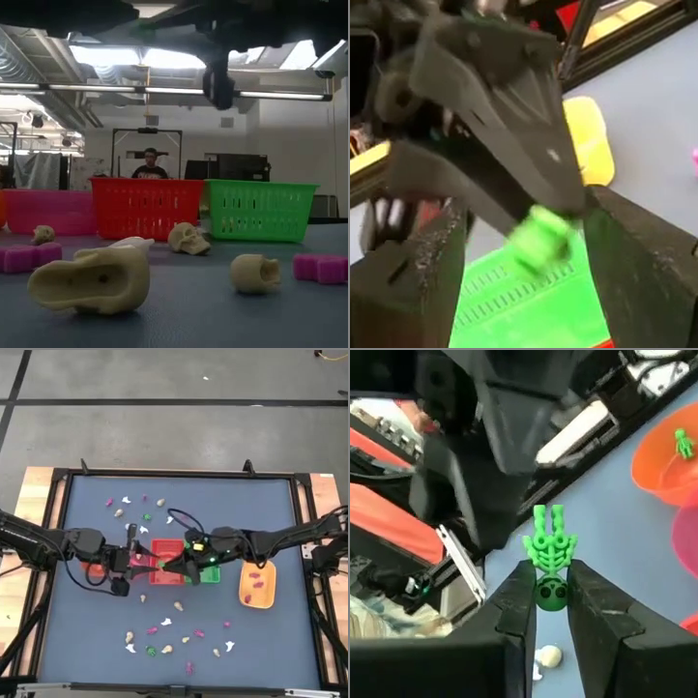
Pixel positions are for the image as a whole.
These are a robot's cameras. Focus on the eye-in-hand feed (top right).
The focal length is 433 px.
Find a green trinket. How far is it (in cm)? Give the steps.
Pixel: (545, 238)
Edge pixels: (521, 264), (560, 216)
Apparent size = √((560 - 521)² + (264 - 216)²) = 62 px
Actual size ≈ 1.8 cm
Distance = focal length × actual size / apparent size = 433 × 1.8 / 62 = 12.6 cm
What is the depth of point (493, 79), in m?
0.16
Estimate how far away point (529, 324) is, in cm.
35.0
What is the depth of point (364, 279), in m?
0.06
